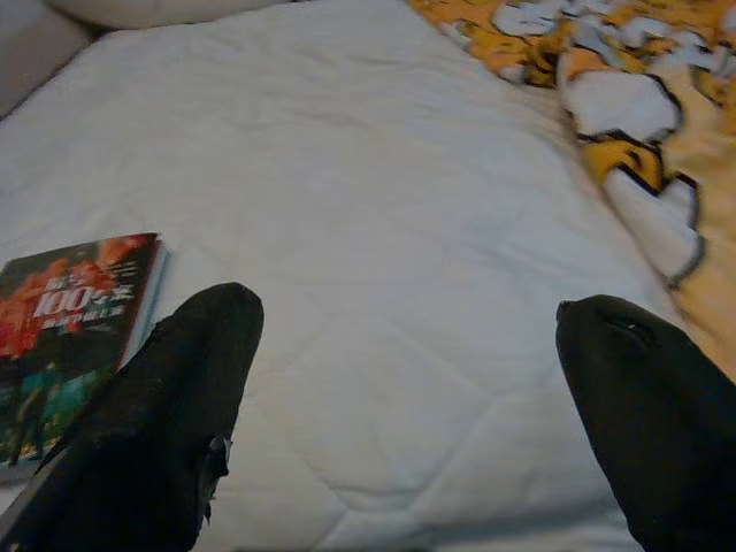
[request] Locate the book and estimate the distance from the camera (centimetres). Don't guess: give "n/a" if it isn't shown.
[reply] <68, 332>, 34.0 centimeters
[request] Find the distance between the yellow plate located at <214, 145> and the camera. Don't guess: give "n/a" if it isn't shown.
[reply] n/a
